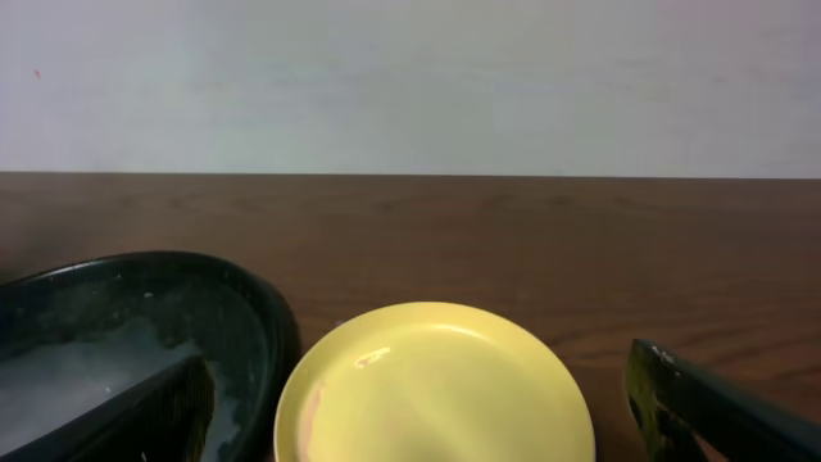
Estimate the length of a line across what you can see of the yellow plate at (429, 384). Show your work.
Physical size ≈ 18.7 cm
Edges: (287, 382), (574, 382)
Size in pixels = 574 - 287 = 287 px
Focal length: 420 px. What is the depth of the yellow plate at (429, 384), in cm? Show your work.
Depth = focal length * physical size / size in pixels = 420 * 18.7 / 287 = 27.4 cm
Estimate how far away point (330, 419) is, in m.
0.271
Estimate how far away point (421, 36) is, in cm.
53.7
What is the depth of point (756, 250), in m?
0.420
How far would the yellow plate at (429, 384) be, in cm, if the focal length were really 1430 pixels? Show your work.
Depth = focal length * physical size / size in pixels = 1430 * 18.7 / 287 = 93.2 cm
